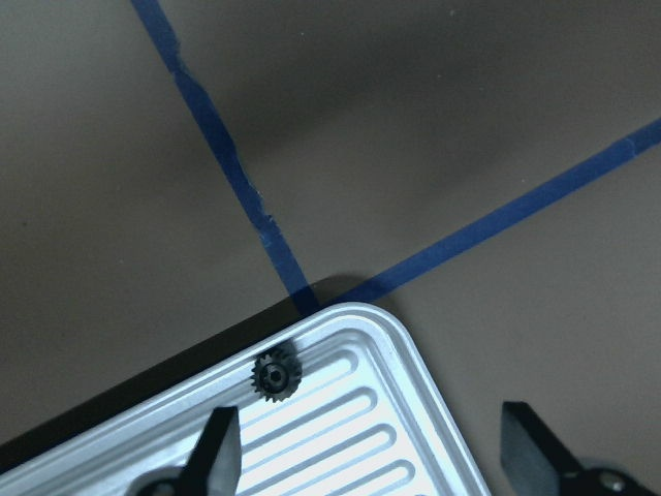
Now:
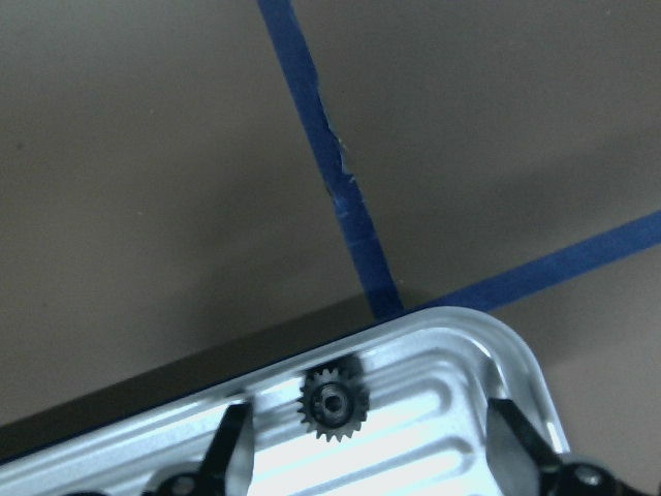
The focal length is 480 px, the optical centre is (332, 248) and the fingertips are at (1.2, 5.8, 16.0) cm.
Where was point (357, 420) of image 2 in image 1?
[292, 385]
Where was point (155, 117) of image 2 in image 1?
[122, 190]
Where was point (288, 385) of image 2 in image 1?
[243, 368]
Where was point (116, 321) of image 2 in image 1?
[117, 338]
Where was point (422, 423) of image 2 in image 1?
[340, 380]
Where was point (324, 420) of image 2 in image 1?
[271, 388]
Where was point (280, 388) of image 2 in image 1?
[238, 370]
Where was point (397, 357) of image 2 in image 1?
[318, 338]
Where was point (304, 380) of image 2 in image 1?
[254, 363]
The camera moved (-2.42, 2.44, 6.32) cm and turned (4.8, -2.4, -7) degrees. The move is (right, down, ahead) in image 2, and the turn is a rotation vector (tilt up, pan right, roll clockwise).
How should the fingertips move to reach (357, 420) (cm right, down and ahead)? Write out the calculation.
Same point in image 1: (292, 385)
Lens distortion: small
Corrected for the turn = (292, 385) rotated by (-4.8, 2.4, 7) degrees = (292, 424)
Shift in x = 292 - 357 = -65 px
Pixels from centre = 292 - 332 = -40 px
Depth = (focal length * move right - pixels from centre * move ahead) / shift = (480 * (-2.42) - (-40) * 6.32) / (-65) = (-1161.6 - (-252.8)) / (-65) = -908.8 / (-65) = 14.0 cm
Right of the camera = (x - centre x) * depth / focal length = (357 - 332) * 14.0 / 480 = 0.7 cm
Down from the camera = (y - centre y) * depth / focal length = (420 - 248) * 14.0 / 480 = 5.0 cm
From the fingertips = (right, down, depth) - fingertips = (0.7, 5.0, 14.0) - (1.2, 5.8, 16.0) = (-0.5, -0.8, -2.0) cm
Is that point where the fingertips would close? yes
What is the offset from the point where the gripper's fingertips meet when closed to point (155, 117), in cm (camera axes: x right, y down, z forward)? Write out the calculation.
Same point in image 1: (122, 190)
Lens distortion: small
Corrected for the turn = (122, 190) rotated by (-4.8, 2.4, 7) degrees = (153, 208)
Shift in y = 208 - 117 = 91 px
Pixels from centre = 208 - 248 = -40 px
Depth = (focal length * move down - pixels from centre * move ahead) / shift = (480 * 2.44 - (-40) * 6.32) / 91 = (1171.2 - (-252.8)) / 91 = 1424 / 91 = 15.6 cm
Right of the camera = (x - centre x) * depth / focal length = (155 - 332) * 15.6 / 480 = -5.8 cm
Down from the camera = (y - centre y) * depth / focal length = (117 - 248) * 15.6 / 480 = -4.3 cm
From the fingertips = (right, down, depth) - fingertips = (-5.8, -4.3, 15.6) - (1.2, 5.8, 16.0) = (-7.0, -10.1, -0.4) cm
Is that point where the fingertips would close? no
